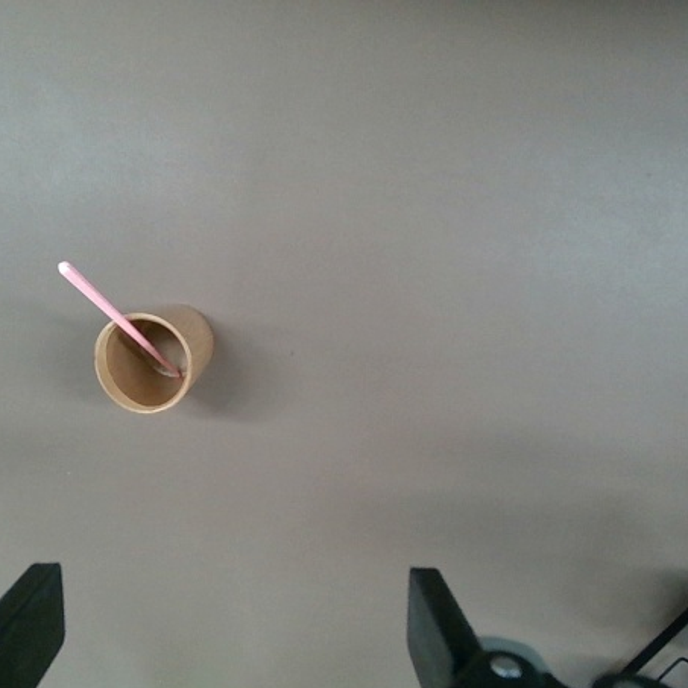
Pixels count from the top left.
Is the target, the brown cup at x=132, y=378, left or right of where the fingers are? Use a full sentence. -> The lateral correction needed for the brown cup at x=132, y=378 is to the left.
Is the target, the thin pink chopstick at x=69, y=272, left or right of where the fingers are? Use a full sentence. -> The lateral correction needed for the thin pink chopstick at x=69, y=272 is to the left.
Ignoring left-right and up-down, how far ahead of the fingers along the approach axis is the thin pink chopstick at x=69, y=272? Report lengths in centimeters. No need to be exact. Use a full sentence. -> The remaining forward travel before the fingers are even with the thin pink chopstick at x=69, y=272 is 23 centimeters.
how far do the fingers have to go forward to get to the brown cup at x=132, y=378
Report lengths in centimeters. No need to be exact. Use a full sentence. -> The forward offset of the brown cup at x=132, y=378 from the gripper's fingertips along the gripper's axis is 37 centimeters.
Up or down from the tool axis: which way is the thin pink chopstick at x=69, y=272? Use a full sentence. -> In gripper coordinates, the vertical direction toward the thin pink chopstick at x=69, y=272 is up.
